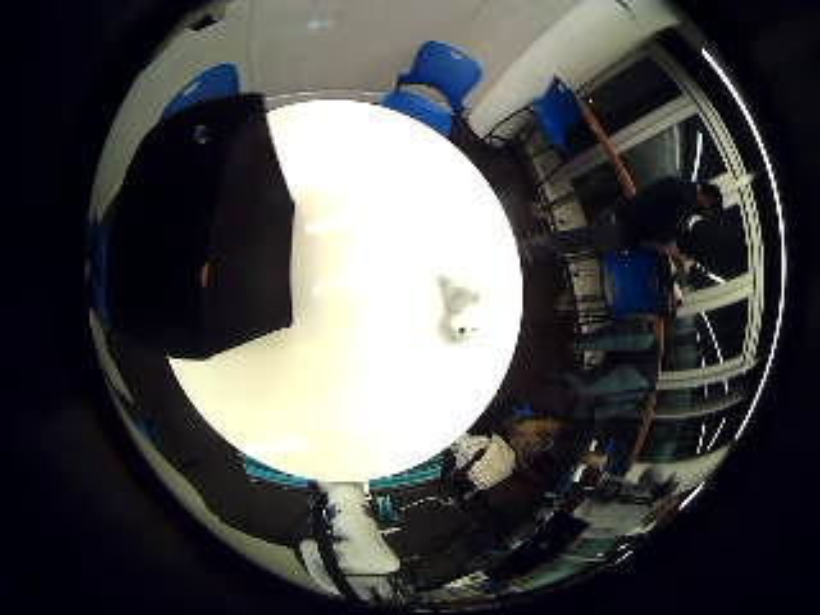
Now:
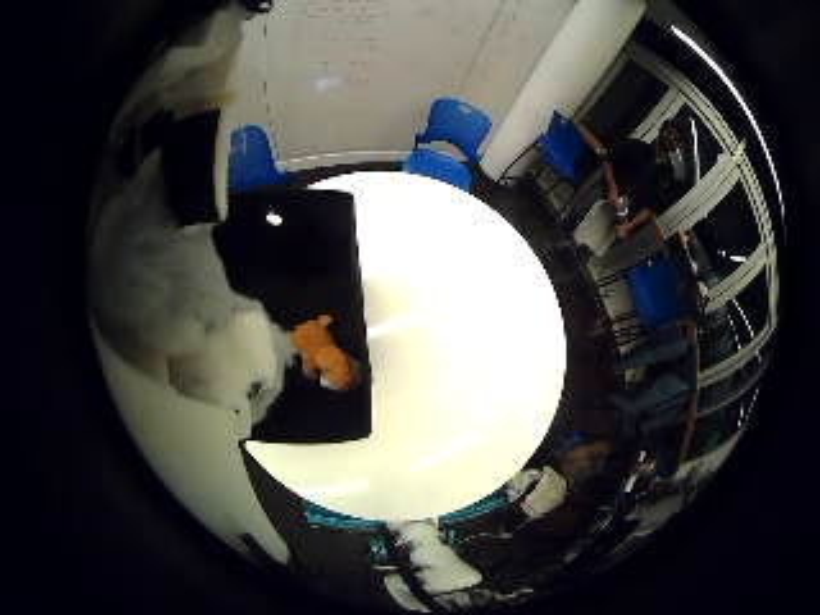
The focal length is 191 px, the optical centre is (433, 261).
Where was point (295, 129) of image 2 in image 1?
[272, 66]
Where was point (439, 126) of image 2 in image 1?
[425, 68]
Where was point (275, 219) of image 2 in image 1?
[202, 138]
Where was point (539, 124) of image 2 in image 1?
[536, 86]
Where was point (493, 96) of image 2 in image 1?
[491, 50]
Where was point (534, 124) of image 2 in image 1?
[530, 86]
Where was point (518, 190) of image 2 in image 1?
[503, 152]
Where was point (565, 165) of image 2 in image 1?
[556, 133]
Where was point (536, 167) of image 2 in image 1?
[526, 131]
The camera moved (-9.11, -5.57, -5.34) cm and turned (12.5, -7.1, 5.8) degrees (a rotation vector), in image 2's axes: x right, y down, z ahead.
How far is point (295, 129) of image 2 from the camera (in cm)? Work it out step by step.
Match in image 1: (272, 66)
Lens distortion: too large to triangulate
Depth: about 110.7 cm
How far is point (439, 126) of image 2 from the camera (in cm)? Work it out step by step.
Match in image 1: (425, 68)
Lens distortion: too large to triangulate
Depth: about 119.3 cm
